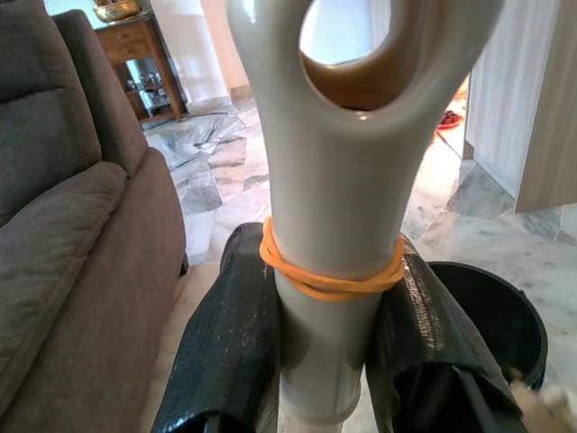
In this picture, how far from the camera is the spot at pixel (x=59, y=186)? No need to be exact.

0.84m or so.

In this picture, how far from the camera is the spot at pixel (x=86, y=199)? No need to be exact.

0.81m or so.

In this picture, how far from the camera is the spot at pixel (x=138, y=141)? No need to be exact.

1.00m or so.

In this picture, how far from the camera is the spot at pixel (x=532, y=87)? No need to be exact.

1.01m or so.

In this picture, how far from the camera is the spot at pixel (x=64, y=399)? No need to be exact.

0.53m or so.

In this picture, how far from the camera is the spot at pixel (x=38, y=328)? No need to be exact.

0.51m or so.

